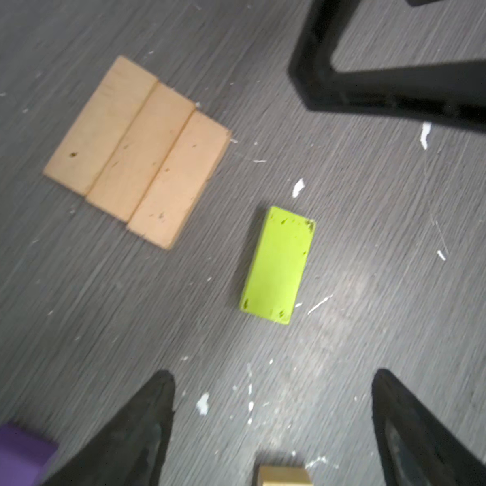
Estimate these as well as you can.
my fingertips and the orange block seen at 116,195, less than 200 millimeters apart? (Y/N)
Y
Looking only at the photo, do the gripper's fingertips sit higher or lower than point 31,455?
higher
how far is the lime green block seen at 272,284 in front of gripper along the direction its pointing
about 69 millimeters
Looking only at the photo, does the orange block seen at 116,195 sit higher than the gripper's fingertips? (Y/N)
Y
